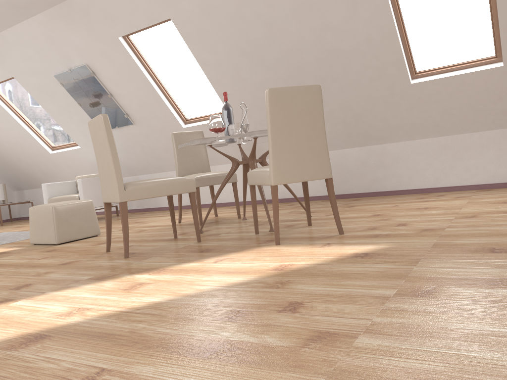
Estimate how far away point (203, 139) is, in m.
3.58
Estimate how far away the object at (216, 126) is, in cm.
344.7
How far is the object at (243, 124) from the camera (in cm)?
386.7
